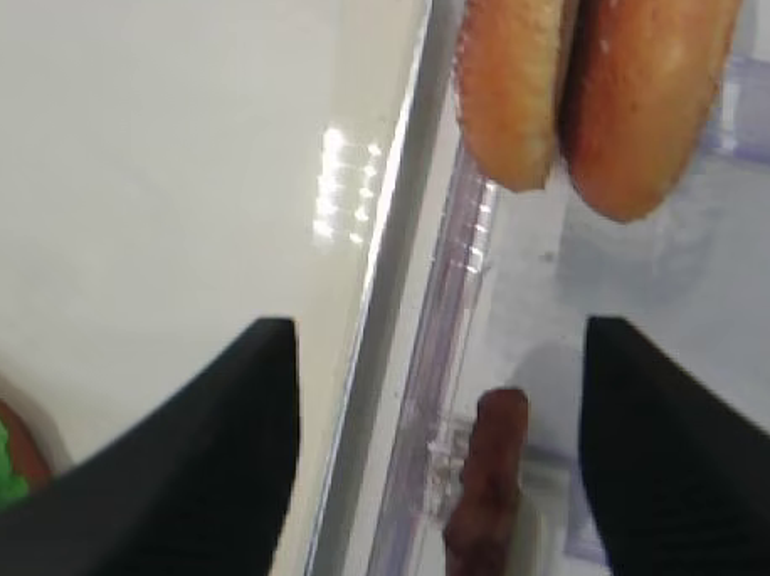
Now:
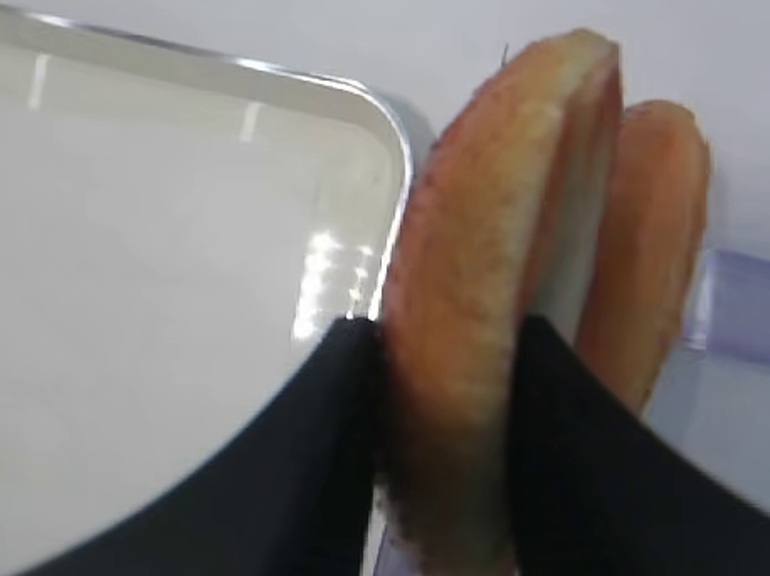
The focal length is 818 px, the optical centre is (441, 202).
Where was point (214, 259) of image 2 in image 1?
[242, 81]
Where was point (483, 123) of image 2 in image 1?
moved
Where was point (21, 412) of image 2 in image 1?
[65, 231]
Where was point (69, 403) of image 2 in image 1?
[111, 222]
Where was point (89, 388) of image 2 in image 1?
[130, 207]
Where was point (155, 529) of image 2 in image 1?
on the gripper
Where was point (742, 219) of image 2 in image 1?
[759, 25]
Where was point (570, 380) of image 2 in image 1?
on the gripper
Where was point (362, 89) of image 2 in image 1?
out of view
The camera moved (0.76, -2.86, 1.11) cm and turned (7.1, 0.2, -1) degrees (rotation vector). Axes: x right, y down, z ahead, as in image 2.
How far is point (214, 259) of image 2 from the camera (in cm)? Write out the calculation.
Match in image 1: (242, 81)
Lens distortion: small
Corrected for the turn = (242, 81) rotated by (-7.1, -0.2, 1) degrees = (242, 180)
Disparity in y = 180 − 259 = -79 px
Pixels from centre = 180 − 202 = -22 px
Depth = (focal length × move down − pixels from centre × move ahead) / disparity = (818 × (-2.86) − (-22) × 1.11) / (-79) = (-2339.48 − (-24.42)) / (-79) = -2315.06 / (-79) = 29.3 cm
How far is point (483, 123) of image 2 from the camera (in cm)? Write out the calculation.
Match in image 1: it moved, so can't triangulate
Estimated depth ≈ 11.0 cm
